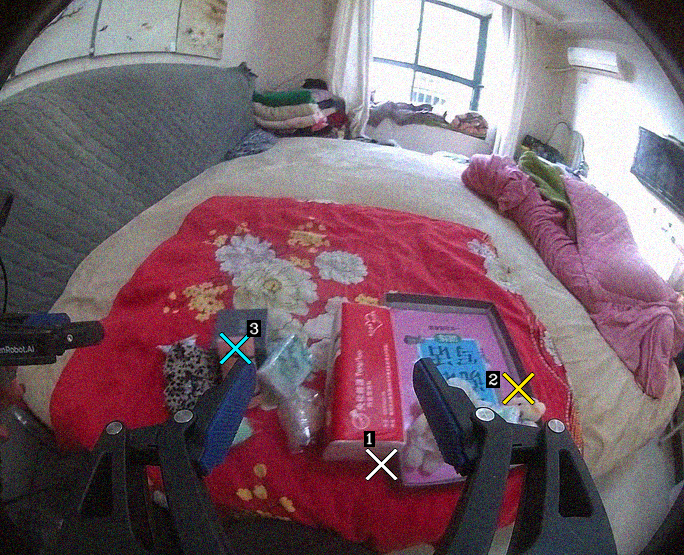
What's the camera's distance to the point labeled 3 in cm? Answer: 28.6 cm
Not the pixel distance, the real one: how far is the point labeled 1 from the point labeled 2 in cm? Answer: 25.0 cm
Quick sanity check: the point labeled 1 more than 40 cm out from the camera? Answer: no
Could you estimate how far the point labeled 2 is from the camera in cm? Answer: 32.6 cm
